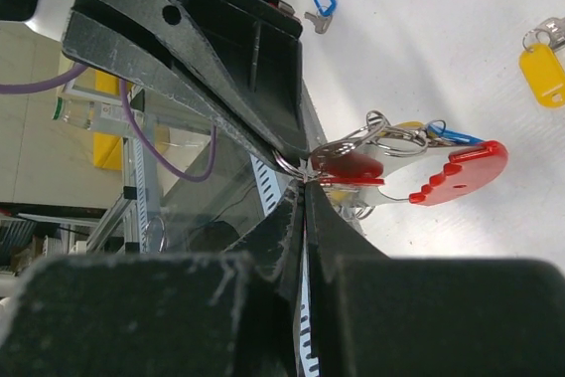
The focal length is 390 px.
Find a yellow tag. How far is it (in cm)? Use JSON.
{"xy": [549, 83], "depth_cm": 25.4}
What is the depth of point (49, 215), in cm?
229.6
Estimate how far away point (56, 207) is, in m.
2.339
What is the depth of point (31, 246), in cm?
235.6
